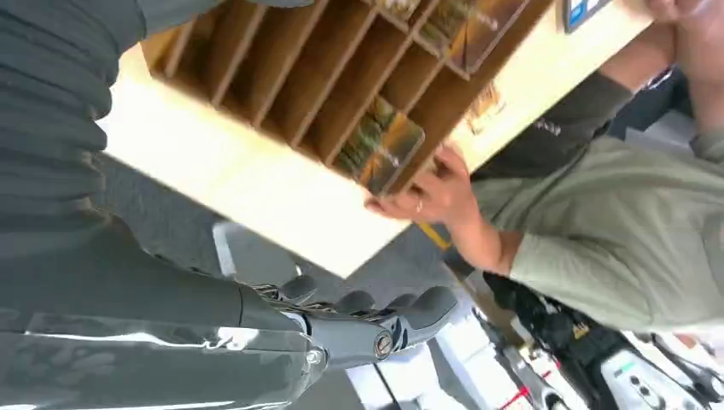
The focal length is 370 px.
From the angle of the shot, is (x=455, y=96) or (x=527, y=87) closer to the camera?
(x=455, y=96)

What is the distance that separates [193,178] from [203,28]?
0.140 metres

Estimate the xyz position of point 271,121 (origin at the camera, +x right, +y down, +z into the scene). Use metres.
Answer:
(-0.061, -0.057, 0.245)

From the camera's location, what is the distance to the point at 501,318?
7.456 feet

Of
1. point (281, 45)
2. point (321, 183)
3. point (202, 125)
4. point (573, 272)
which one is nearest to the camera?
point (281, 45)

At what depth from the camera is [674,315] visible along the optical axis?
600 millimetres

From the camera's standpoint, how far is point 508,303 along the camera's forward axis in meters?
1.898

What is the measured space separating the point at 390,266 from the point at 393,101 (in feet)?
7.666

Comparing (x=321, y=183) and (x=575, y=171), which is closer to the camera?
(x=321, y=183)

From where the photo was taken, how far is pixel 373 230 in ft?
1.772

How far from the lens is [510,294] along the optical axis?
1.894 meters

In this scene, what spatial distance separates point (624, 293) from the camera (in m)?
0.623

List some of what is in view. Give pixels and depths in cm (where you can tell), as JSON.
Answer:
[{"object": "box", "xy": [282, 86]}, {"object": "card", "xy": [380, 144], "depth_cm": 24.6}]

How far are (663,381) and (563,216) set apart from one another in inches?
50.63

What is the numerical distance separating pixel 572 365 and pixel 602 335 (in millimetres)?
190

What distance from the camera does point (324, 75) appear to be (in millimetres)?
225

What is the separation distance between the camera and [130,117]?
270 millimetres

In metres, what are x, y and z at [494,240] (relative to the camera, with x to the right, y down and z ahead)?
(0.243, 0.061, 0.680)
